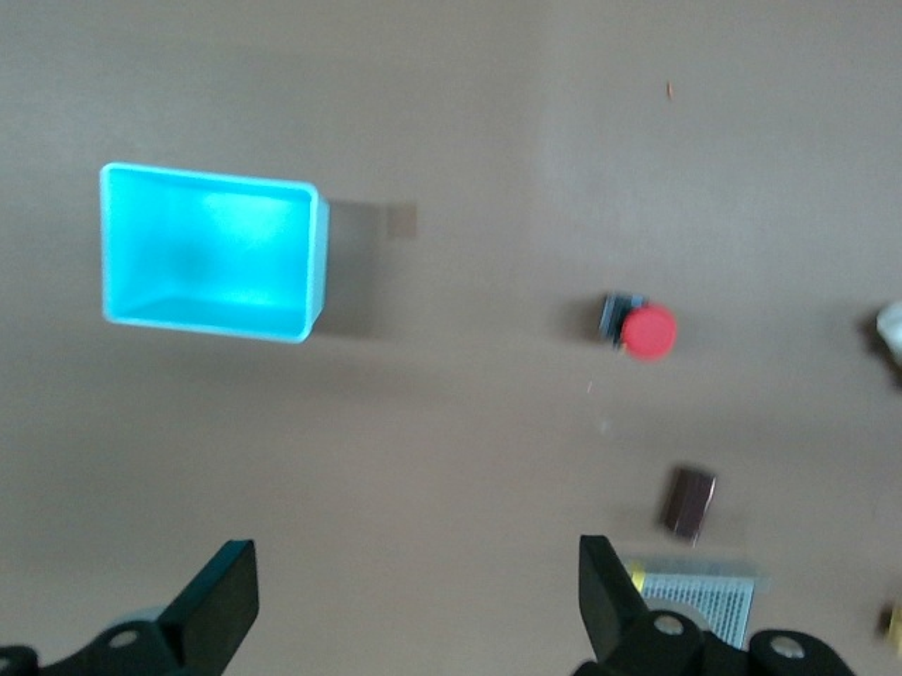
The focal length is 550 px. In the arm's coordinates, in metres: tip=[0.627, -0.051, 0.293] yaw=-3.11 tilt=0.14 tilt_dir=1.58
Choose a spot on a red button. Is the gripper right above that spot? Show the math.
Red button: pixel (650, 327)
Going straight down, the gripper lands at: (443, 338)
Error right in the image ≈ 0.146 m
Error up in the image ≈ 0.022 m
Image right, in the arm's axes = (cos(yaw), sin(yaw)) = (cos(-3.11), sin(-3.11)) = (-1.000, -0.032)
Image up, in the arm's axes = (-sin(yaw), cos(yaw)) = (0.032, -1.000)
Move = error right * image right + error up * image up = 0.146 * (-1.000, -0.032) + 0.022 * (0.032, -1.000) = (-0.145, -0.027) m
Goal = tip + move = (0.627, -0.051) + (-0.145, -0.027) = (0.482, -0.078) m
Distance to move = sqrt((-0.145)^2 + (-0.027)^2) = 0.147 m
Lined up (within 0.02 m)? 0.147 >= 0.02, so no
